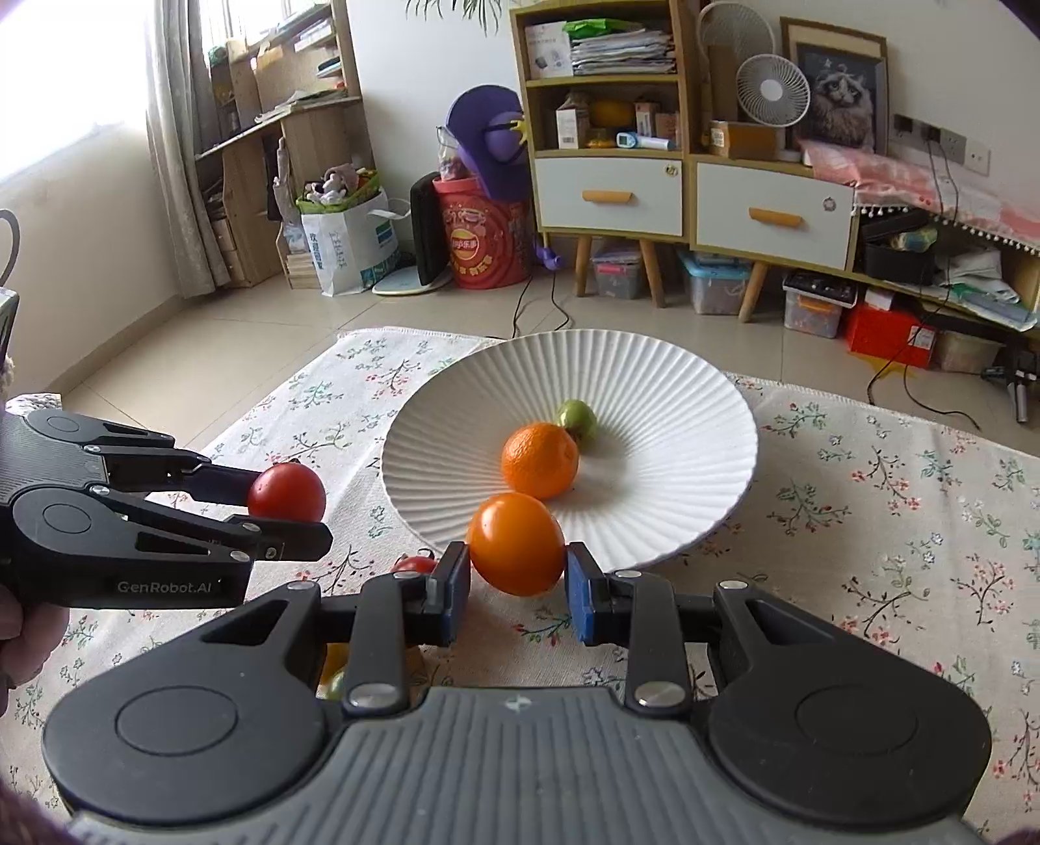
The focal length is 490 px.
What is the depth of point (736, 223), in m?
0.893
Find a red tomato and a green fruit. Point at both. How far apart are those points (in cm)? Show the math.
Red tomato: pixel (286, 491), depth ≈ 19.4 cm
Green fruit: pixel (576, 415), depth ≈ 28.4 cm
Gap across the image ≈ 14.0 cm
Depth gap = 28.4 − 19.4 = 9.0 cm
Distance = √(gap across the image² + depth gap²) = √(14.0² + 9.0²) = 16.6 cm
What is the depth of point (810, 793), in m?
0.033
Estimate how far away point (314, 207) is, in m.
1.318
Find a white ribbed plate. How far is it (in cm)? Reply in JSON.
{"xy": [669, 461], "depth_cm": 25.7}
